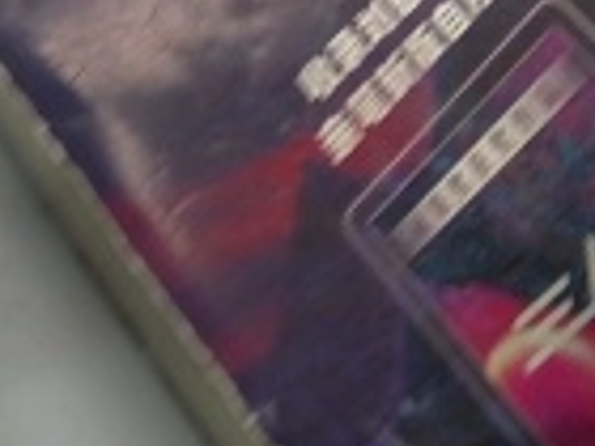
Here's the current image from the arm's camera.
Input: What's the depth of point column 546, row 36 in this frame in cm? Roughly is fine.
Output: Around 11 cm.
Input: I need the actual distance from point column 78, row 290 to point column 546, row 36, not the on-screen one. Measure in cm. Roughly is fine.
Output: Roughly 6 cm in a straight line.
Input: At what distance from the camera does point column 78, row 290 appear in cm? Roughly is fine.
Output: 11 cm or so.
